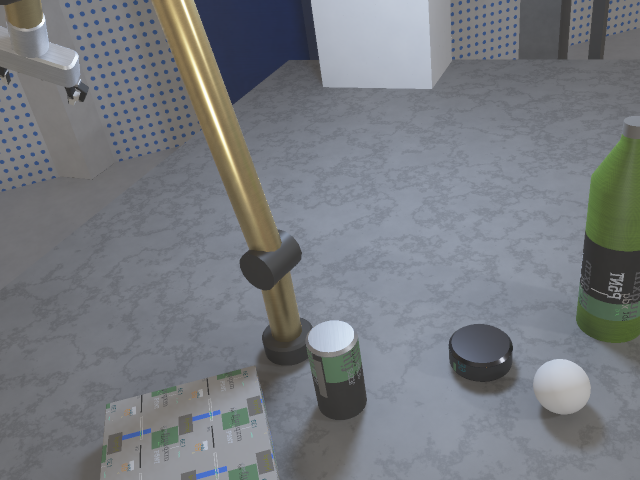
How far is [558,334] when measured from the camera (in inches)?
35.71

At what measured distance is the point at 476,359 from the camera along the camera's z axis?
33.12 inches

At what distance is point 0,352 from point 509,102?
1.266 meters

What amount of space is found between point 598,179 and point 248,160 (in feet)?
1.421

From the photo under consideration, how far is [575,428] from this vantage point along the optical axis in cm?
77.2

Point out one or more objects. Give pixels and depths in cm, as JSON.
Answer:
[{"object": "can", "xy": [336, 369], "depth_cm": 77.6}]

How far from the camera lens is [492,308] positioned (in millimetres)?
972

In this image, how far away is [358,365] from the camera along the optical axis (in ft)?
2.614

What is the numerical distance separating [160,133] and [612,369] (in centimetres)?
277.9

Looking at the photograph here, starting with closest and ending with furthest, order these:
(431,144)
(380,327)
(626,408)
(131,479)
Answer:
(131,479)
(626,408)
(380,327)
(431,144)

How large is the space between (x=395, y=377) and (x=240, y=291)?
0.340 m

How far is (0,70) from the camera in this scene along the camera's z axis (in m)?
0.936

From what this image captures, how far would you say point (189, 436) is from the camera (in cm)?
77.1

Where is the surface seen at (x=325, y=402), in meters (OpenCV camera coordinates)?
(0.007, 0.209, 0.817)

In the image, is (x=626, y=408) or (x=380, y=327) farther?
(x=380, y=327)

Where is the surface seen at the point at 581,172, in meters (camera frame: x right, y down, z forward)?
(0.523, -0.135, 1.270)

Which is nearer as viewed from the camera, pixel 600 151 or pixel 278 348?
pixel 278 348

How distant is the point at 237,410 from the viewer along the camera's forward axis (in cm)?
79.5
